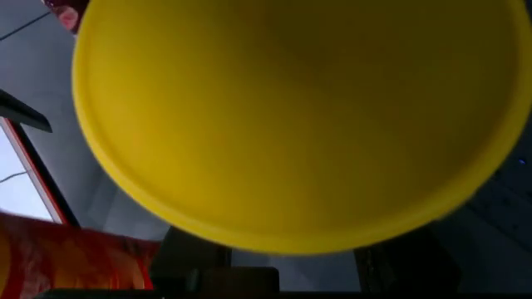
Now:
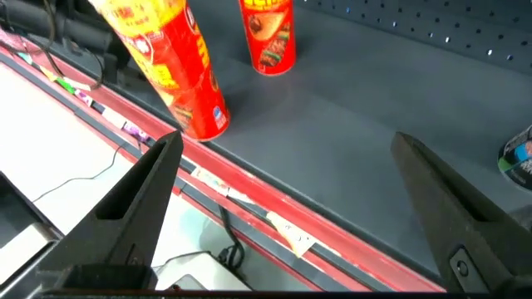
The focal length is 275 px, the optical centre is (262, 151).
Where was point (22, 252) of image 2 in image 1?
out of view
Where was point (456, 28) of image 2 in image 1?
out of view
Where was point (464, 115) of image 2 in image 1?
out of view
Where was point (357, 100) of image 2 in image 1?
out of view
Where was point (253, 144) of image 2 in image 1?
out of view
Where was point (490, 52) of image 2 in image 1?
out of view
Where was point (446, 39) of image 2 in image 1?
out of view
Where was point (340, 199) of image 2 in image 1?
out of view
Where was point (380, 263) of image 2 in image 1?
out of view
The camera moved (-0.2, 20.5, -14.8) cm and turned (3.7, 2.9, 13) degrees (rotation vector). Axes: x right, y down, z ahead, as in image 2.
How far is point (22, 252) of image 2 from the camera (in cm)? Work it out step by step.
In image 1: out of view, so can't triangulate
Depth ~ 41.9 cm
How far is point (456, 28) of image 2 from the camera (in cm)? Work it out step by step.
In image 1: out of view, so can't triangulate
Depth ~ 34.6 cm
